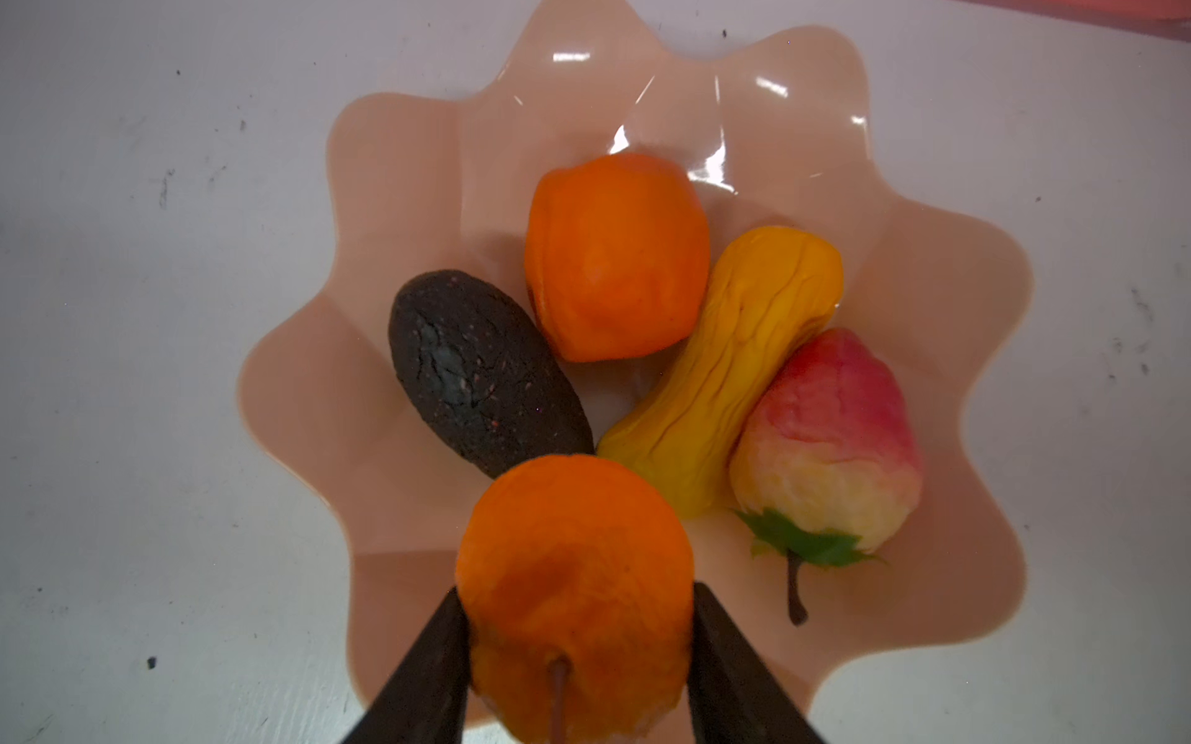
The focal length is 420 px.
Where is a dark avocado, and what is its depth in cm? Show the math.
Location: (490, 391)
Opposite edges: (419, 414), (546, 341)
Size in pixels = sqrt((546 - 419)^2 + (414 - 341)^2) = 146 px
Real size ≈ 4.9 cm
Depth = focal length * real size / size in pixels = 420 * 4.9 / 146 = 14.1 cm
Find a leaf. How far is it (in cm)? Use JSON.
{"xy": [829, 549], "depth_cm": 11.9}
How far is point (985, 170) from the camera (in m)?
0.218
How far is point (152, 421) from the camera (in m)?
0.201
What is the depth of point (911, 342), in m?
0.155
